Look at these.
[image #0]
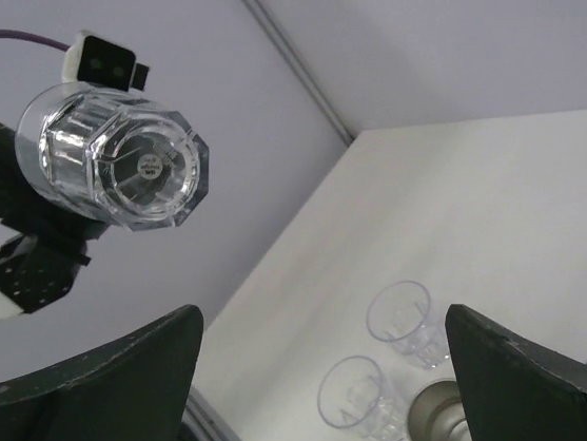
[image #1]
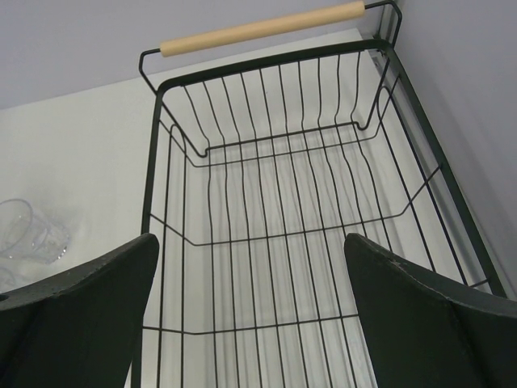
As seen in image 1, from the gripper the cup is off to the left.
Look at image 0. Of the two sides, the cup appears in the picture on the right.
